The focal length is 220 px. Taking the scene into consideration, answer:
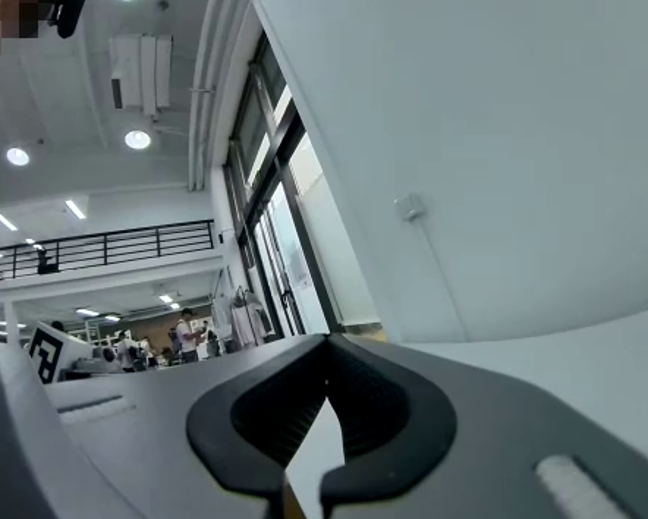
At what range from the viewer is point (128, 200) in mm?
4118

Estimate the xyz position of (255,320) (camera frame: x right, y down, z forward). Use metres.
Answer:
(-1.031, 0.941, 3.282)

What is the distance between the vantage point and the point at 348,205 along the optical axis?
3.480 ft

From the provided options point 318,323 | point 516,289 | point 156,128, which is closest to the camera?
point 516,289

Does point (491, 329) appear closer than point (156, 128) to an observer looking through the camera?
Yes

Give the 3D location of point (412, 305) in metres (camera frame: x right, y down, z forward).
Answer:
(0.364, 0.196, 0.878)

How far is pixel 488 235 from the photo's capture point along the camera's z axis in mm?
577

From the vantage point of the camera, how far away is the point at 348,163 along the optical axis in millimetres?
1015

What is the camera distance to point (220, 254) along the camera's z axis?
4.776m

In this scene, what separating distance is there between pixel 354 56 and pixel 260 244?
10.033ft

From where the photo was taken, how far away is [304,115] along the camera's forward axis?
1.202m

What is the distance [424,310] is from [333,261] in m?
1.151

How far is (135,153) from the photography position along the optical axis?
421.3 centimetres

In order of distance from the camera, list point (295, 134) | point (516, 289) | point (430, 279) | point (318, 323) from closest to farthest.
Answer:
point (516, 289), point (430, 279), point (295, 134), point (318, 323)

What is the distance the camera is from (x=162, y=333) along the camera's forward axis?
4977mm

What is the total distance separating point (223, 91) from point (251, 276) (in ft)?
11.337

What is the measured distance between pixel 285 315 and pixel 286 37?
120.36 inches

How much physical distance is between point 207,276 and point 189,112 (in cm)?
389.3

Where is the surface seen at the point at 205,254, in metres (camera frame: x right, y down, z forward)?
(-2.646, -0.066, 4.627)

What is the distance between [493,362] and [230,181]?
517.8cm

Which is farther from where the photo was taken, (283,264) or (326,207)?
(283,264)

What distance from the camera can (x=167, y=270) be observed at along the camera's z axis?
430.6 cm

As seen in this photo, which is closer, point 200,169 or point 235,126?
point 235,126
